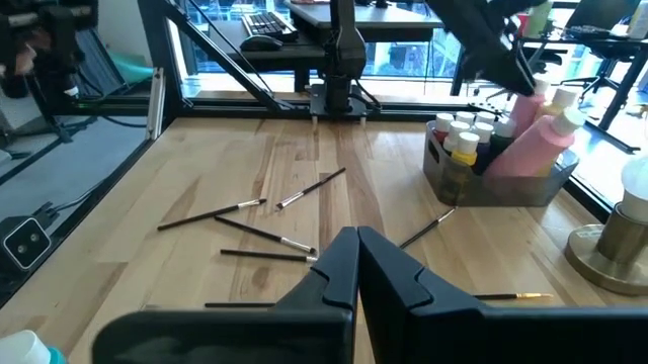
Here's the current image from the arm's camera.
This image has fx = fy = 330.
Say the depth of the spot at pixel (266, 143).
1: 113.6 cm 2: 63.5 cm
2
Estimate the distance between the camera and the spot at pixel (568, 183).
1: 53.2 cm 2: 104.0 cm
1
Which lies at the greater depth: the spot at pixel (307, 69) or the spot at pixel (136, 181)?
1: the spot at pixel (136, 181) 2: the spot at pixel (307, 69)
2
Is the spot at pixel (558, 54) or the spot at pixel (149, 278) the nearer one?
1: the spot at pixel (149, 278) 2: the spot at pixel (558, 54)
1
